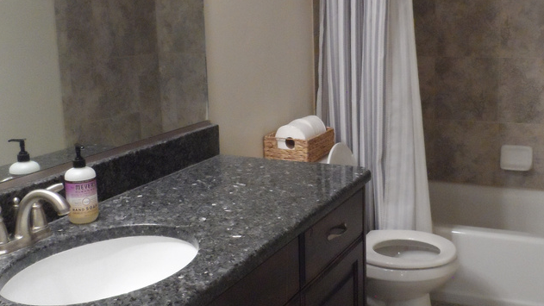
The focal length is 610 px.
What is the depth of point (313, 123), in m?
2.394
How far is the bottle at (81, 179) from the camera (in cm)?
143.0
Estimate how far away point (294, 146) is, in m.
2.358
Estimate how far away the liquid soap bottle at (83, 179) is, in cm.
143.0
